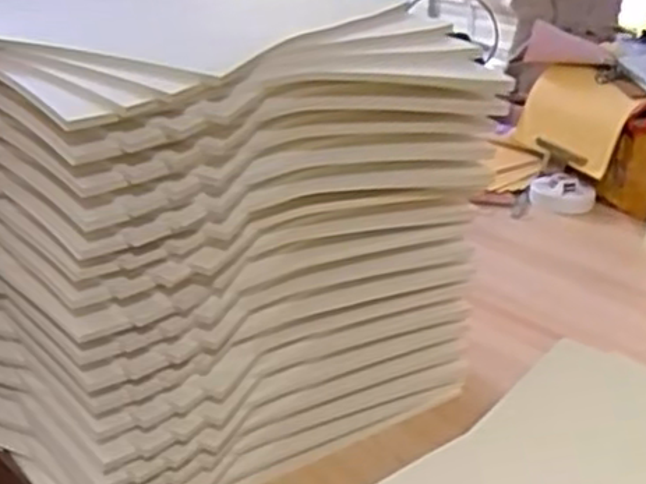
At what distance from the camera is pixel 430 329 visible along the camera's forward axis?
0.754 metres

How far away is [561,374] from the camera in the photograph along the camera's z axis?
584mm

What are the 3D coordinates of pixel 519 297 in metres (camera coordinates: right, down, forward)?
(0.229, 0.065, 1.007)

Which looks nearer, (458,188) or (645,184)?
(458,188)

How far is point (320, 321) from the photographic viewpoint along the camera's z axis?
0.664 m

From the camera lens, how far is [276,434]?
667 millimetres

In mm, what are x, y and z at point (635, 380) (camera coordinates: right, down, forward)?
(206, 91, 568)

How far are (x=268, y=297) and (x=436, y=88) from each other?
0.195 m

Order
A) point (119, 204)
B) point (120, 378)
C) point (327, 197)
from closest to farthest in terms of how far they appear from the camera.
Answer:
1. point (119, 204)
2. point (120, 378)
3. point (327, 197)

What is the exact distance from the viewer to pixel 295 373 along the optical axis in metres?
0.662

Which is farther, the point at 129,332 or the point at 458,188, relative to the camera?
the point at 458,188

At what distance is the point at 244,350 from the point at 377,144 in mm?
176

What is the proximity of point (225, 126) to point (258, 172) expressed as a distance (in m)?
0.056

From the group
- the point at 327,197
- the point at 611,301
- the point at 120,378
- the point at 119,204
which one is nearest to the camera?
the point at 119,204

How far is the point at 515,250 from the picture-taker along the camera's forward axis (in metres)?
1.119

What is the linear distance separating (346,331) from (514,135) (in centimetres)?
75.7

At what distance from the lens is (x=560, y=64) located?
1.293 m

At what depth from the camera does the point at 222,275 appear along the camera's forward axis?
22.24 inches

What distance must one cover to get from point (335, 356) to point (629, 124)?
2.261 feet

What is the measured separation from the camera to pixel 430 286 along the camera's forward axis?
735mm

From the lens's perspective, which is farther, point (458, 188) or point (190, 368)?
point (458, 188)

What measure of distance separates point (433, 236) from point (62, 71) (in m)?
0.335

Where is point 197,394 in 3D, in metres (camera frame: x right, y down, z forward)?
(-0.085, 0.103, 0.591)
